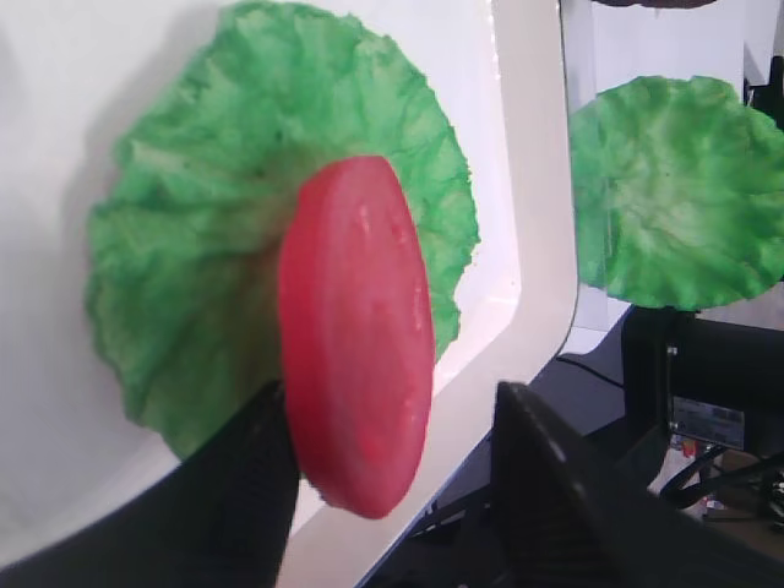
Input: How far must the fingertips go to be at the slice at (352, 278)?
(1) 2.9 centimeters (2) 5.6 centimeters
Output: 1
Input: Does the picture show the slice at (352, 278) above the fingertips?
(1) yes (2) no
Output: 1
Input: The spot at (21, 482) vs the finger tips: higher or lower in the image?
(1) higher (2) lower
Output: 2
